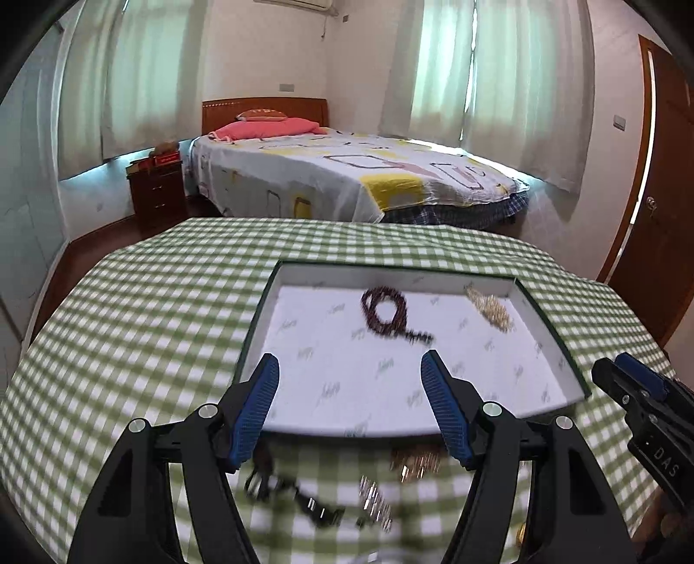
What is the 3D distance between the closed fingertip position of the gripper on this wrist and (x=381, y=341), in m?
0.14

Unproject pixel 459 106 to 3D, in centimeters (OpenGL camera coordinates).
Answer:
(76.7, 129.3, -142.3)

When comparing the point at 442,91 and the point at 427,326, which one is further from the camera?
the point at 442,91

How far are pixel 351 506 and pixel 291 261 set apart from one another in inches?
10.51

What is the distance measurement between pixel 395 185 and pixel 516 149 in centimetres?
126.7

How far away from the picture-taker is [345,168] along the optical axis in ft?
2.14

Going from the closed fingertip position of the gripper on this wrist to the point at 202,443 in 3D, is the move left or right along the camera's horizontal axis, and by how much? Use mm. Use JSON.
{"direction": "left", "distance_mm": 40}

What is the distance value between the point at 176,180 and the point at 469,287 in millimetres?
2095

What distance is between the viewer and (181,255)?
378 millimetres

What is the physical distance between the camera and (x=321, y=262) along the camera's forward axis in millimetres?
320

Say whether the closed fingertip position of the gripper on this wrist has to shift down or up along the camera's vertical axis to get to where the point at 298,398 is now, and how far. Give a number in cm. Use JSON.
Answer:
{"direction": "down", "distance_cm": 5.6}

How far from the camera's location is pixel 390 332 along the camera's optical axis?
278 millimetres

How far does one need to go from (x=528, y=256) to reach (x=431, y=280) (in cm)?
38.4

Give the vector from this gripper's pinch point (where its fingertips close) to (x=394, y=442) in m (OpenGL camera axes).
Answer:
(0.032, -0.073, -0.035)

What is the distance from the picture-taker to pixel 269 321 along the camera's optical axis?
0.27 meters

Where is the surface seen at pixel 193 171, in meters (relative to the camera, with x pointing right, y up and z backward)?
(-1.247, 0.944, -1.689)

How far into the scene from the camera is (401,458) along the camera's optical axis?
16.6 cm

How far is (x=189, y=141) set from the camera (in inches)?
65.68

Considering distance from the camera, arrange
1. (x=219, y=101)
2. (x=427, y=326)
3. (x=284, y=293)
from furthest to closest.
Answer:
(x=219, y=101), (x=284, y=293), (x=427, y=326)

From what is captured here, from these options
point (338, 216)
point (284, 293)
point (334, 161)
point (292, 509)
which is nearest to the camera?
point (292, 509)

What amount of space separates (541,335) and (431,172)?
2.543 feet

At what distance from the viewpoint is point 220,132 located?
1647 millimetres

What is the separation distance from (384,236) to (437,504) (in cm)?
44.7

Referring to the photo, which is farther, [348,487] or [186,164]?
[186,164]

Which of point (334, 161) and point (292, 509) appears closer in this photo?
point (292, 509)

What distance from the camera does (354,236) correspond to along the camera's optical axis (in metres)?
0.48

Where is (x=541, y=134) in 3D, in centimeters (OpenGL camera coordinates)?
(117.2, 95.7, -109.7)
